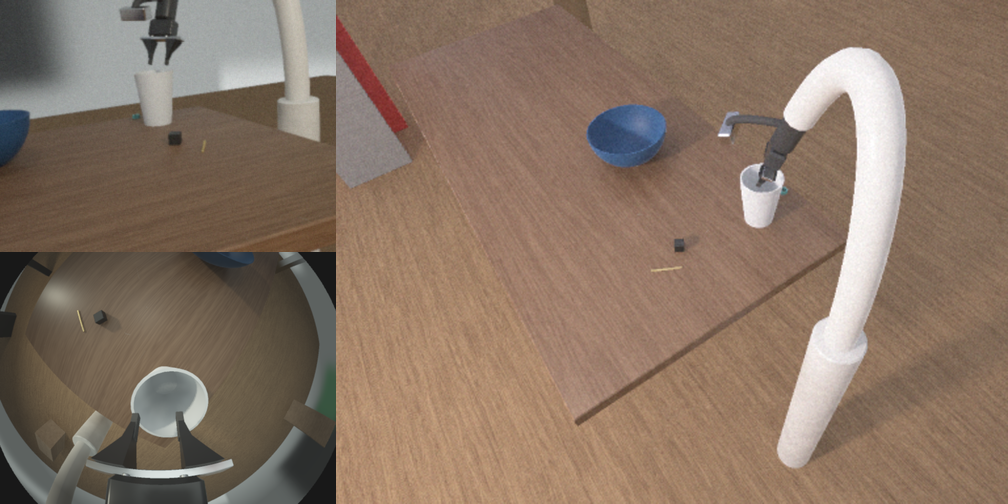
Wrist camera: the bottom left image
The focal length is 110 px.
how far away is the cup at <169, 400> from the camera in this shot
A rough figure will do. about 20 cm
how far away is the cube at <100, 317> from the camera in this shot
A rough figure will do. about 16 cm
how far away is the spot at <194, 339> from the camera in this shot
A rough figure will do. about 21 cm
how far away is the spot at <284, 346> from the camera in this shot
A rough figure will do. about 97 cm
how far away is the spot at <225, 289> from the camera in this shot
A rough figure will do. about 19 cm
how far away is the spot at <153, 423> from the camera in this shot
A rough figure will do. about 14 cm
